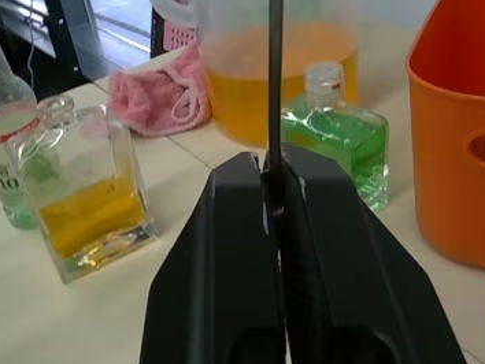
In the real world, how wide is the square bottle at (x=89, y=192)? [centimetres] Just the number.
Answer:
8.7
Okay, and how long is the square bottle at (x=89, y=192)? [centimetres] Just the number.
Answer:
13.4
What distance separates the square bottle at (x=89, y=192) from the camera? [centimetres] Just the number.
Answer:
42.4
